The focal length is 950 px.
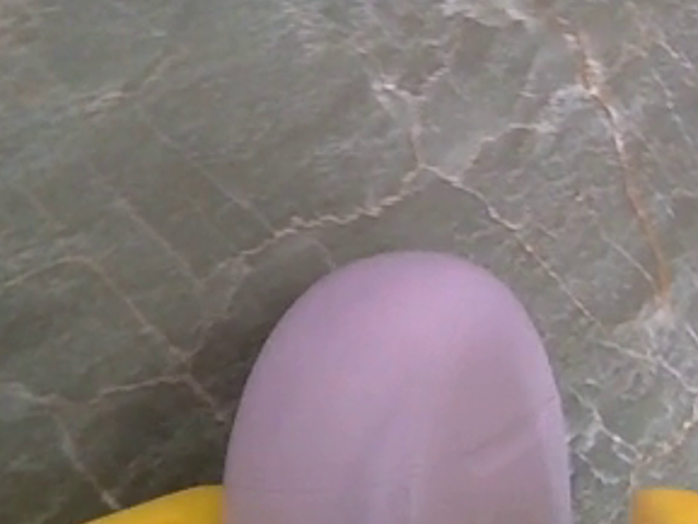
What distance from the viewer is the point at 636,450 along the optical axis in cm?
13.3

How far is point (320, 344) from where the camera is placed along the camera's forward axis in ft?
0.273

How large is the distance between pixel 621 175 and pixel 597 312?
0.021 m

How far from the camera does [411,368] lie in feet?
0.266

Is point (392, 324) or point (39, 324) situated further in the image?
point (39, 324)

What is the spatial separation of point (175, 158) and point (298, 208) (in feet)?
0.053

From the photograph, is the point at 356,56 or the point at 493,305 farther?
the point at 356,56

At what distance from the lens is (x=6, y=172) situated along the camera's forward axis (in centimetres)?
10.5

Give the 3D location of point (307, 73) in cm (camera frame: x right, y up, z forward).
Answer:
(-0.5, 2.4, 12.0)

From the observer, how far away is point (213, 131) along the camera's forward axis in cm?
11.4

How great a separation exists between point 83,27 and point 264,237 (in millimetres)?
32

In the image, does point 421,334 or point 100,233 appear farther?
point 100,233

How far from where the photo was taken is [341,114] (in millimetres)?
121

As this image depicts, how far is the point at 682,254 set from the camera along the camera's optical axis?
0.141 meters

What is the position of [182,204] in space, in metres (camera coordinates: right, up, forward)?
(-0.019, 0.007, 0.112)

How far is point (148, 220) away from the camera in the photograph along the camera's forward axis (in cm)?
11.0

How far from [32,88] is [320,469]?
0.057m

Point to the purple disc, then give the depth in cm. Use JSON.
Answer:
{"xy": [397, 498], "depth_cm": 7.7}
